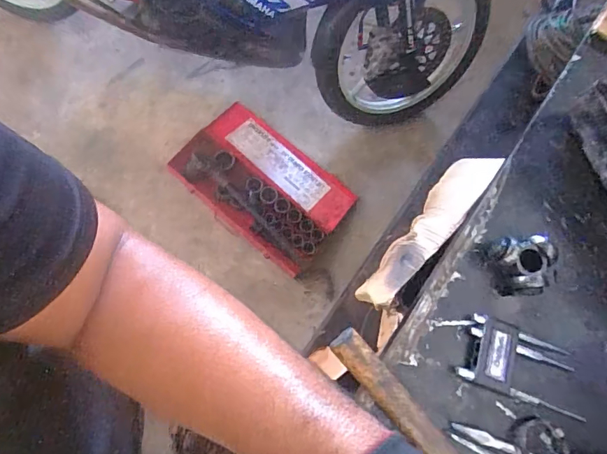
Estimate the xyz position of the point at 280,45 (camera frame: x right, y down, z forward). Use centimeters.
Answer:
(-7.0, -53.5, 124.4)

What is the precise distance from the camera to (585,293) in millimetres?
560

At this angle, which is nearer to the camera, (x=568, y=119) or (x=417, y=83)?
(x=568, y=119)

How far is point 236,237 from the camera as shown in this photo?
1.315 metres

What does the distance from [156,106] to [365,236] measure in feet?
2.915

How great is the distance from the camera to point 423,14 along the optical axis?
1.318 meters

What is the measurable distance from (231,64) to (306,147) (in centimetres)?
38.7

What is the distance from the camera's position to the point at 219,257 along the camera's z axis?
1317 mm

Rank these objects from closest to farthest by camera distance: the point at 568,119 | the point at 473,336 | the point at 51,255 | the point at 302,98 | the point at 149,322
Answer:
the point at 51,255 → the point at 149,322 → the point at 473,336 → the point at 568,119 → the point at 302,98

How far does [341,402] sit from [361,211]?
4.148 ft

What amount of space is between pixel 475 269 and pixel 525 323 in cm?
8.0

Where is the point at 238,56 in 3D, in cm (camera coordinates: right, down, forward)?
(-20.0, -52.3, 128.8)

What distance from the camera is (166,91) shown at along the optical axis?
1.544 meters

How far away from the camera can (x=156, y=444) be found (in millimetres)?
1230

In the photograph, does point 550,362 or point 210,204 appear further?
point 210,204

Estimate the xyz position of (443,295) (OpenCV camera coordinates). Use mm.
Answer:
(156, 75, 531)

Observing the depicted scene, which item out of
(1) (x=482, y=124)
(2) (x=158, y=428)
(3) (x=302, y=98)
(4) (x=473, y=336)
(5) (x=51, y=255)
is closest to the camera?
(5) (x=51, y=255)

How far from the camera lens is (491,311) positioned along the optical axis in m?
0.529

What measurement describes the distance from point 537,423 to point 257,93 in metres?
1.259

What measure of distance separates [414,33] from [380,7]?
216mm

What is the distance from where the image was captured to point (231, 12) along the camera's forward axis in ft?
3.719

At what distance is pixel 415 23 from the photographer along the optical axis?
132.6 cm

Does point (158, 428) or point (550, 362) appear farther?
point (158, 428)
